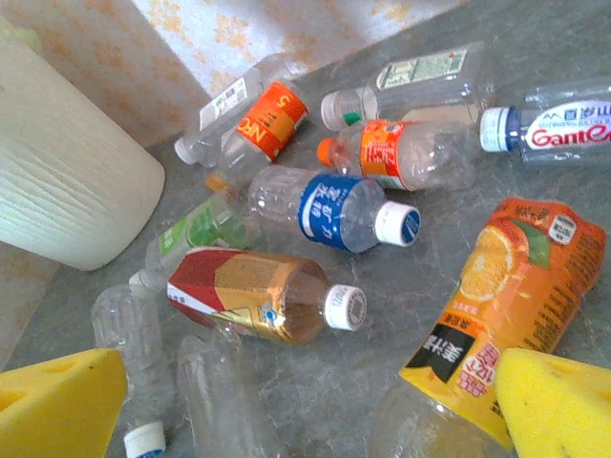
Q: A robot ignoring depth compares the image sizes of the orange juice bottle @ (x=536, y=260) and the blue-labelled bottle @ (x=342, y=212). Would it overestimate or underestimate the true size of the orange juice bottle @ (x=536, y=260) relative to the blue-labelled bottle @ (x=342, y=212)?
A: Overestimate
Q: Which direction, left or right as seen in the image, should the orange juice bottle @ (x=536, y=260) be nudged to get it farther from the blue-labelled bottle @ (x=342, y=212)?
A: Right
Q: Turned a quarter turn clockwise, would the blue-labelled bottle @ (x=342, y=212) sit above the orange juice bottle @ (x=536, y=260) in the picture?
A: Yes
Q: Suppose a depth-based mist overlay is applied to the picture. Which of the orange juice bottle @ (x=536, y=260) or the blue-labelled bottle @ (x=342, y=212) would be hidden more by the mist?
A: The blue-labelled bottle
